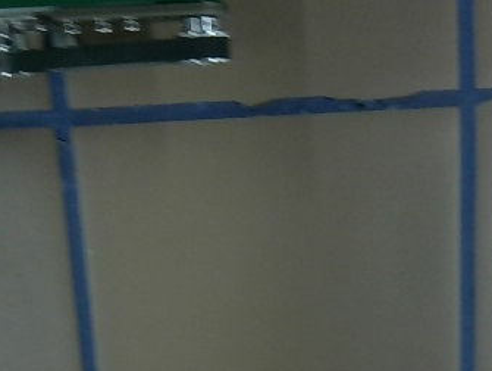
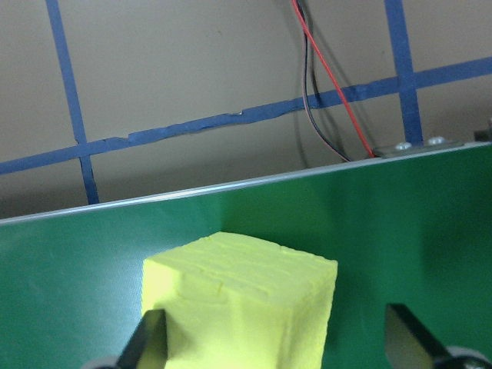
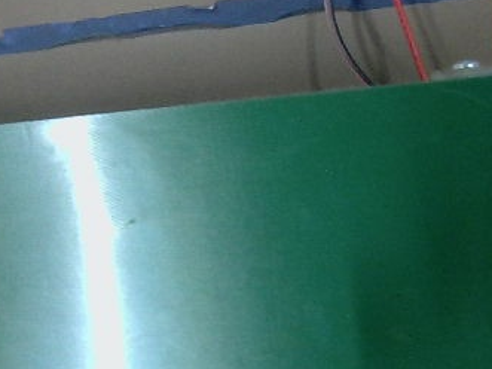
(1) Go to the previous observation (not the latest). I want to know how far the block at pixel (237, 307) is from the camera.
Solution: 124 mm
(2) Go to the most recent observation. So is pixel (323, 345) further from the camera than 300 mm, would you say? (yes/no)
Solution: no
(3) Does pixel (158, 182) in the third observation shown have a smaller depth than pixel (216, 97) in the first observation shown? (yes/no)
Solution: yes
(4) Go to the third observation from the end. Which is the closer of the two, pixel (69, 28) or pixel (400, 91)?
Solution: pixel (69, 28)
